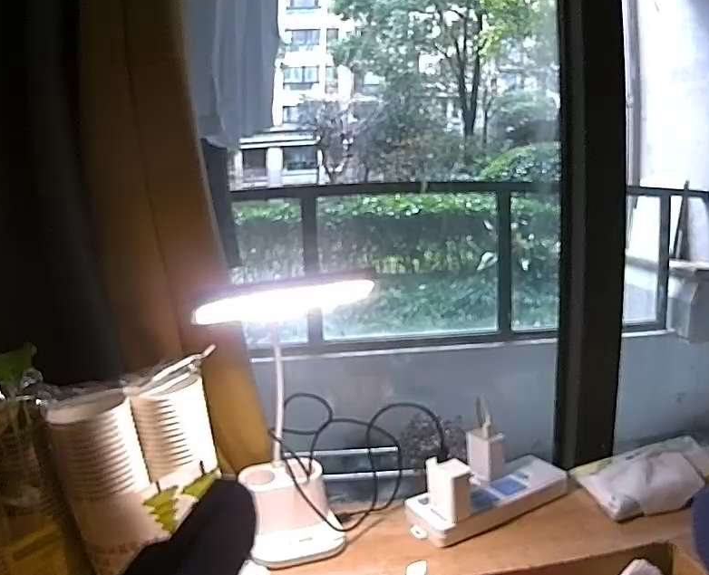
How far is point (12, 249) from point (180, 451), in centimetres?
=> From point (12, 249) to point (180, 451) it is 26.9 cm.
Check which of point (180, 451) and point (671, 516) is farther from the camera.
=> Measured from the camera, the farther of point (180, 451) and point (671, 516) is point (671, 516).
between point (426, 219) and point (12, 249) which is further from camera
=> Of point (426, 219) and point (12, 249), the one farther from the camera is point (426, 219).
